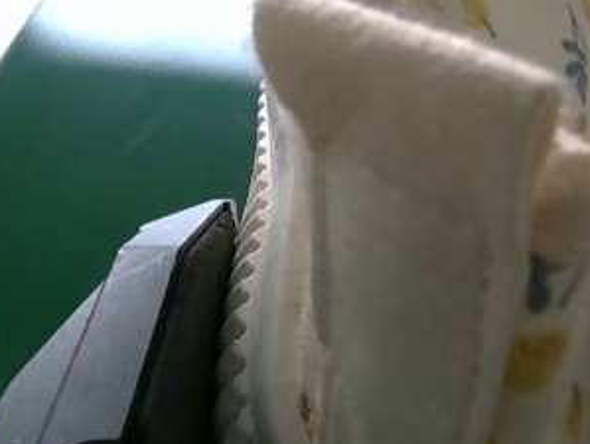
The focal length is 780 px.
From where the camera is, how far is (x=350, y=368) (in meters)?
0.063

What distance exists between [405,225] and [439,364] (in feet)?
0.037

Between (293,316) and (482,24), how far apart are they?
0.127ft

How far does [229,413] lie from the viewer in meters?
0.077

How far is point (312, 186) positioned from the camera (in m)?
0.060

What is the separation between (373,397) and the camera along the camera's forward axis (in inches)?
2.47

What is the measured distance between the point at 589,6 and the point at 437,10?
0.96 inches

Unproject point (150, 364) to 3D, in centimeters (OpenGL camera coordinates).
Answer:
(-1.2, -1.2, -6.7)

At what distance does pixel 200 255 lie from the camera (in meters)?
0.080

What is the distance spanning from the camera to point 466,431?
62 millimetres

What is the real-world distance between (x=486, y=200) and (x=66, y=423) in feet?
0.122

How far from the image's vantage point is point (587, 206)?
0.056m

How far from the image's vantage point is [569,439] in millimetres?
70

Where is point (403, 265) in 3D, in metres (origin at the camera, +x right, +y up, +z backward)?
(0.008, -0.003, -0.058)

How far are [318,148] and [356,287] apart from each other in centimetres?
1.1

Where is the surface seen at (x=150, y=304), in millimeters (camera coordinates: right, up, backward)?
(-13, -8, -73)

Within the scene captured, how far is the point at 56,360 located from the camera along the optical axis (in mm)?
69
